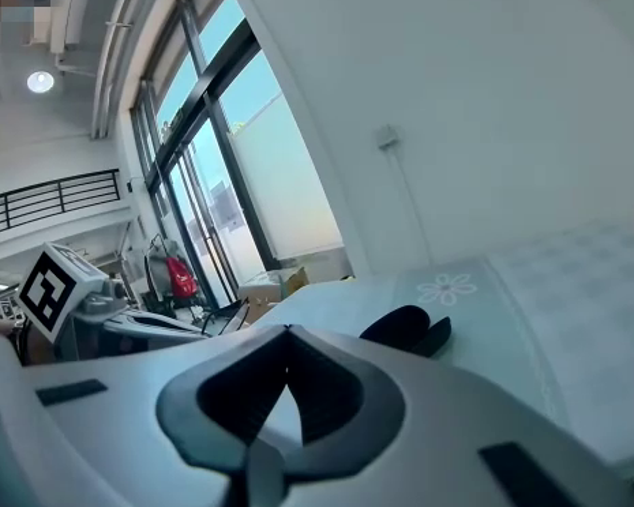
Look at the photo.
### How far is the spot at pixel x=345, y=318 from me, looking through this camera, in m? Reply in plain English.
The camera's distance to the spot at pixel x=345, y=318 comes out to 0.55 m.

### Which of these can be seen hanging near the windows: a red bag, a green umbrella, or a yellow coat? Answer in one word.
Bag

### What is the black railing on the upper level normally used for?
It keeps people from falling off the edge of the upper level.

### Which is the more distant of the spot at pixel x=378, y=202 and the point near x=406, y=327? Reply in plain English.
Of the pair the spot at pixel x=378, y=202 and the point near x=406, y=327, the one farther out is the spot at pixel x=378, y=202.

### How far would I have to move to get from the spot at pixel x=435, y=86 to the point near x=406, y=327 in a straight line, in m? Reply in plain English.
Straight-line distance, the spot at pixel x=435, y=86 to the point near x=406, y=327: 0.84 m.

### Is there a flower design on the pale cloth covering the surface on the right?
Yes, the pale cloth has a flower design on it.

